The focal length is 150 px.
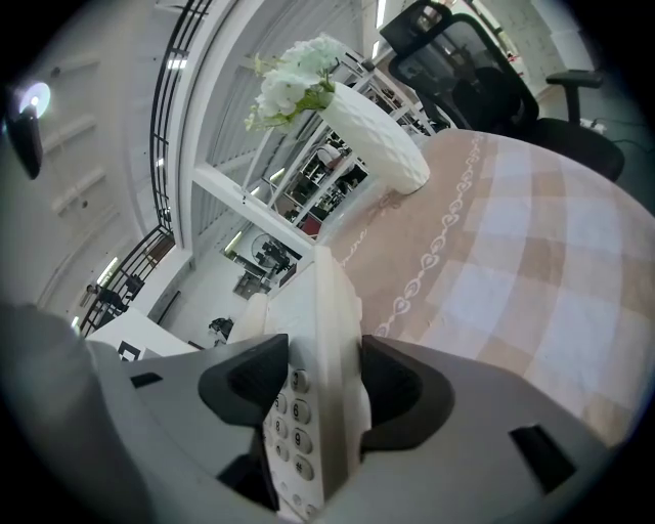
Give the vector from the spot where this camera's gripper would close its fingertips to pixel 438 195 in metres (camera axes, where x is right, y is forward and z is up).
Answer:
(0.148, 0.053, 0.133)

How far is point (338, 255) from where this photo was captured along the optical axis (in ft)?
1.04

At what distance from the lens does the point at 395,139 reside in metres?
0.16

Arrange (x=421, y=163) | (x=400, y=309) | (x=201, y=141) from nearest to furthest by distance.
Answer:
1. (x=400, y=309)
2. (x=421, y=163)
3. (x=201, y=141)

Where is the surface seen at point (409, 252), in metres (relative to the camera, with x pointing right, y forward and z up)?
(0.093, 0.158, 0.009)

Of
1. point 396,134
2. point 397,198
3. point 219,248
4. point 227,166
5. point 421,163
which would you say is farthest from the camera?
point 219,248

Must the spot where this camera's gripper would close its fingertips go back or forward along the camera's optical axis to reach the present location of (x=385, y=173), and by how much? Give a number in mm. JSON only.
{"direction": "forward", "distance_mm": 95}

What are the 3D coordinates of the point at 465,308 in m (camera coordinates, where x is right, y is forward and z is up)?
(0.097, 0.083, -0.034)

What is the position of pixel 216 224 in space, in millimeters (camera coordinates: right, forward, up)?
(-3255, 3970, 1055)

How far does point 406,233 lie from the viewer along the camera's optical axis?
0.584ft

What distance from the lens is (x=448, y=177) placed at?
156 millimetres

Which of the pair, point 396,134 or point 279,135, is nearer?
point 396,134

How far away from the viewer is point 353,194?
2011 millimetres

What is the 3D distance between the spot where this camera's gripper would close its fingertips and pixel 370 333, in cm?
6.5

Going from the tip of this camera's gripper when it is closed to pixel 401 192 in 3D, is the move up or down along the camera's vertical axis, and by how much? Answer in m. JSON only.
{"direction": "up", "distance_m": 0.162}

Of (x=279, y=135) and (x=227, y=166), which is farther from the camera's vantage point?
(x=227, y=166)

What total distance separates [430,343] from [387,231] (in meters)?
0.16

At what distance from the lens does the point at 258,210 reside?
1.93 meters

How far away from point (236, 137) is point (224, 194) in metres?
1.57

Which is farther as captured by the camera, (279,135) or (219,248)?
(219,248)

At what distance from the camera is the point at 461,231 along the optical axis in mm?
114

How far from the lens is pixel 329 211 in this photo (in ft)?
9.62

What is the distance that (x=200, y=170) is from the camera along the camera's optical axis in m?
1.57

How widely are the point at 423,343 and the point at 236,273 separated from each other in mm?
5562

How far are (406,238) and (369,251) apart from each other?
63 millimetres

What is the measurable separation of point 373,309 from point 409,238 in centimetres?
9.3

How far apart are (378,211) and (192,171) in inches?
101.13
